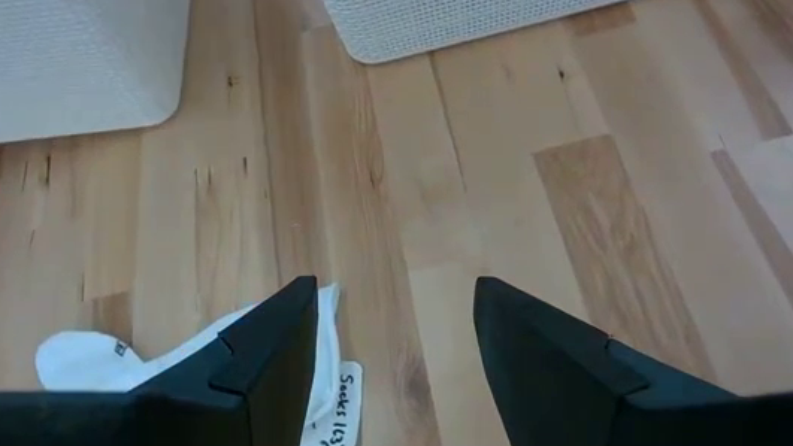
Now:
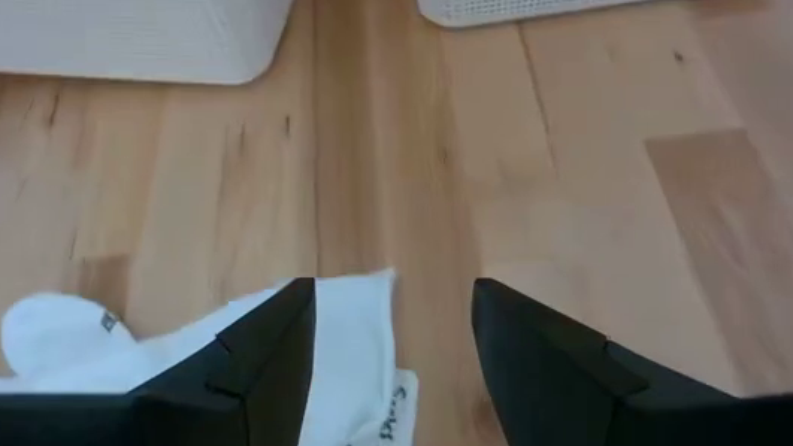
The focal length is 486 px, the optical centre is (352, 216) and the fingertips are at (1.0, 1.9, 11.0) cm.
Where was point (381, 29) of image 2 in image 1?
[316, 69]
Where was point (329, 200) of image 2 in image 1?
[284, 227]
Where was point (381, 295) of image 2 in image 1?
[327, 302]
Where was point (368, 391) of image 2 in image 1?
[322, 379]
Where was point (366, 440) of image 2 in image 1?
[326, 418]
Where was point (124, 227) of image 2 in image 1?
[121, 267]
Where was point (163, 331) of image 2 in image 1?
[165, 351]
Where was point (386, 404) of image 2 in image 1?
[335, 389]
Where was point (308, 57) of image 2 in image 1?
[257, 102]
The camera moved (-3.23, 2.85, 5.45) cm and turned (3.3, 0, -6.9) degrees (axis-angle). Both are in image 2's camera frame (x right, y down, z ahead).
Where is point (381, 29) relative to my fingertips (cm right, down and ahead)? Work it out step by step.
Match in image 1: (316, 69)
Lens distortion: small
With the camera's turn undone = (316, 69) rotated by (-3.3, 0, 6.9) degrees = (333, 96)
Parallax in y = 96 - 29 = 67 px
Pixels from centre = 96 - 216 = -120 px
Depth = (focal length × move down - pixels from centre × move ahead) / parallax = (486 × 2.85 - (-120) × 5.45) / 67 = (1385.1 - (-654)) / 67 = 2039.1 / 67 = 30.4 cm
Right of the camera = (x - centre x) × depth / focal length = (381 - 352) × 30.4 / 486 = 1.8 cm
Down from the camera = (y - centre y) × depth / focal length = (29 - 216) × 30.4 / 486 = -11.7 cm
From the fingertips = (right, down, depth) - fingertips = (1.8, -11.7, 30.4) - (1.0, 1.9, 11.0) = (0.8, -13.6, 19.4) cm
Is that point where the fingertips would close? no
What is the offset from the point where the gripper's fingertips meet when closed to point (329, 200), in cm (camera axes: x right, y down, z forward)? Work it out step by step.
Match in image 1: (284, 227)
Lens distortion: small
With the camera's turn undone = (284, 227) rotated by (-3.3, 0, 6.9) degrees = (281, 247)
Parallax in x = 281 - 329 = -48 px
Pixels from centre = 281 - 352 = -71 px
Depth = (focal length × move right - pixels from centre × move ahead) / parallax = (486 × (-3.23) - (-71) × 5.45) / (-48) = (-1569.78 - (-386.95)) / (-48) = -1182.83 / (-48) = 24.6 cm
Right of the camera = (x - centre x) × depth / focal length = (329 - 352) × 24.6 / 486 = -1.2 cm
Down from the camera = (y - centre y) × depth / focal length = (200 - 216) × 24.6 / 486 = -0.8 cm
From the fingertips = (right, down, depth) - fingertips = (-1.2, -0.8, 24.6) - (1.0, 1.9, 11.0) = (-2.2, -2.7, 13.6) cm
Is that point where the fingertips would close? no
